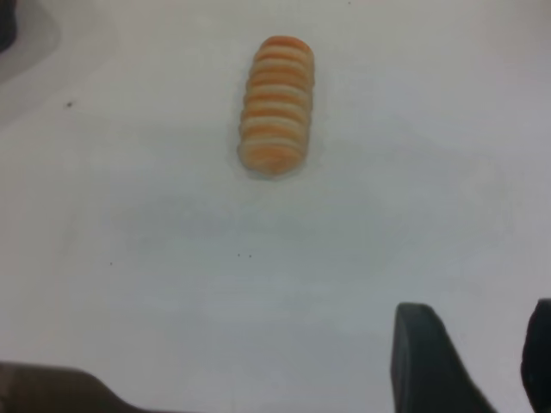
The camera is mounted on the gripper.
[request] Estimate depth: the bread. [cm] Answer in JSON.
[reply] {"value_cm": 46}
